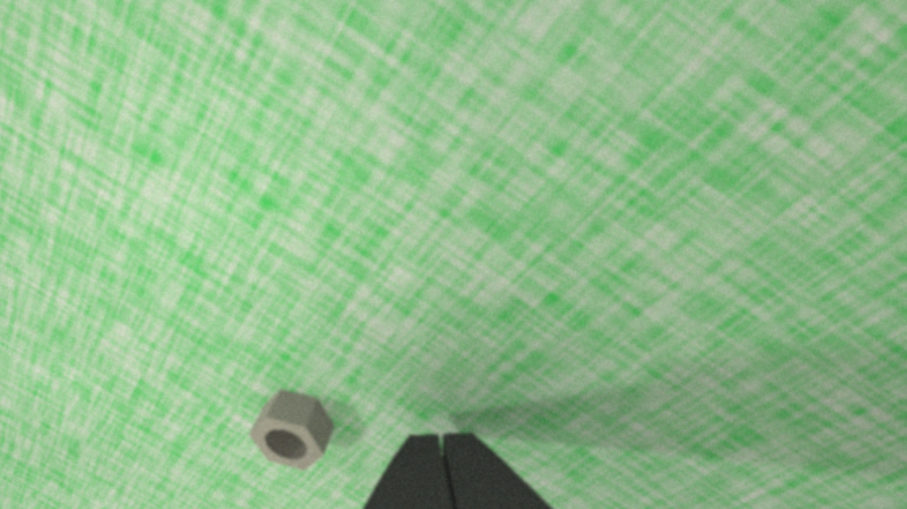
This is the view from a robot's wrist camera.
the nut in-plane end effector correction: 38 mm left, 3 mm up
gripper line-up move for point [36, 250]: 110 mm left, 47 mm up
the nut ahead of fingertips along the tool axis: 6 mm
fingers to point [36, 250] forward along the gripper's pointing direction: 18 mm
